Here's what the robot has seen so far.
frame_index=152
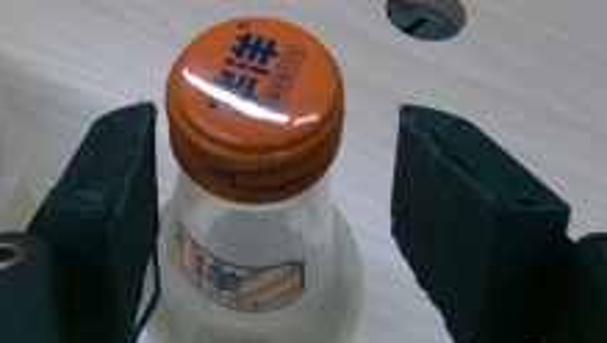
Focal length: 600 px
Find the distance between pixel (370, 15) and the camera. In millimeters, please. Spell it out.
three hundred seventy-eight millimetres

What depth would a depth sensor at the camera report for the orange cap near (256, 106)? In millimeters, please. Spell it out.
eighty-five millimetres

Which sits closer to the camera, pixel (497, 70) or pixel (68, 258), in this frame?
pixel (68, 258)

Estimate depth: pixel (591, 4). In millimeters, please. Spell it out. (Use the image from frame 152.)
three hundred ninety-five millimetres

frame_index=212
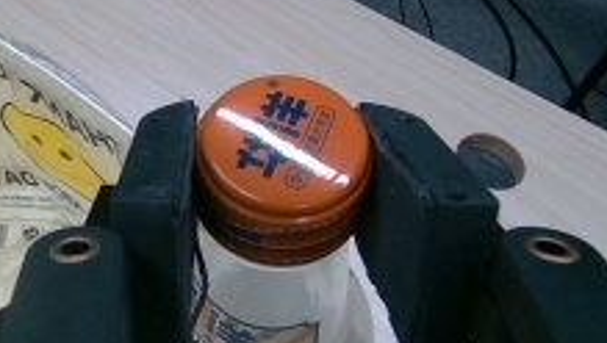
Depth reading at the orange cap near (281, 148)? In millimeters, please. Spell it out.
eighty-nine millimetres

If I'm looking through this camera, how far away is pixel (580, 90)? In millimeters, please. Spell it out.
one thousand one hundred fifteen millimetres

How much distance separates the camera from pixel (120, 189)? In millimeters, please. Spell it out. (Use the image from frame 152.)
seventy-four millimetres

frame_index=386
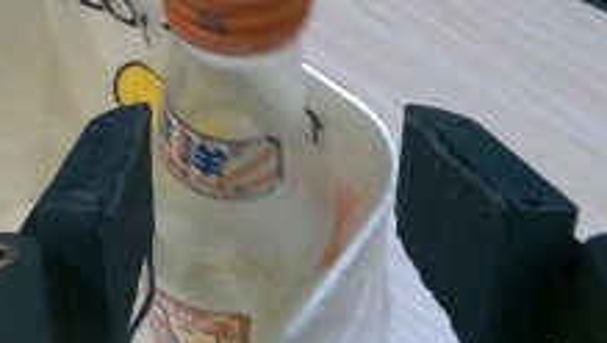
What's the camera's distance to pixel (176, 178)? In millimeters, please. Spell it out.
one hundred forty-one millimetres

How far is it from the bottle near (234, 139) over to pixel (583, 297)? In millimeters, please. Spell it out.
seventy-five millimetres

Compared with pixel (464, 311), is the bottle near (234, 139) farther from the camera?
yes

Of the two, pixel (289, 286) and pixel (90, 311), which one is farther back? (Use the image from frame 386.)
pixel (289, 286)

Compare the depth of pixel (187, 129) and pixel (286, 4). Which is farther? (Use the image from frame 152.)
pixel (286, 4)

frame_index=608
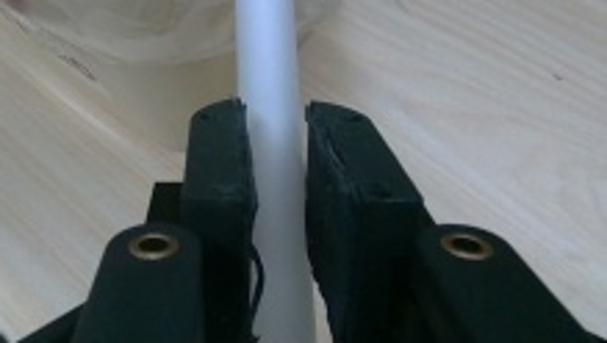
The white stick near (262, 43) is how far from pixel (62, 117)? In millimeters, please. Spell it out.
two hundred twenty-eight millimetres

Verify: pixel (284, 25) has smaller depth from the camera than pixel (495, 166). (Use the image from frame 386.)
no

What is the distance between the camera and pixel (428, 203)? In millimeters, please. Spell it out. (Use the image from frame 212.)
seventy-six millimetres

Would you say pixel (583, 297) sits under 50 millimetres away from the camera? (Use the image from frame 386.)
no

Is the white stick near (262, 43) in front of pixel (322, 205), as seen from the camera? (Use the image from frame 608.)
no

